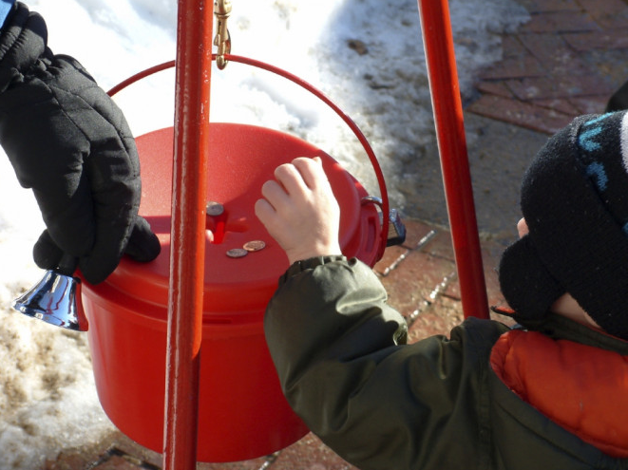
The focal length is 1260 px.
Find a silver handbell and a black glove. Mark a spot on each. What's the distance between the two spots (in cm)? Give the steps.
Silver handbell: at (55, 298), depth ≈ 108.9 cm
Black glove: at (59, 145), depth ≈ 101.7 cm
Offset across the image ≈ 12.8 cm
Depth offset = 108.9 − 101.7 = 7.2 cm
Straight-line distance = √(offset across the image² + depth offset²) = √(12.8² + 7.2²) = 14.7 cm
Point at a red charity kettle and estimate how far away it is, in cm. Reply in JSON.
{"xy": [226, 291], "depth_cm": 110.3}
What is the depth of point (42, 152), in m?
1.016
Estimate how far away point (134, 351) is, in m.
1.164
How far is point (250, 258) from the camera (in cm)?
115.4
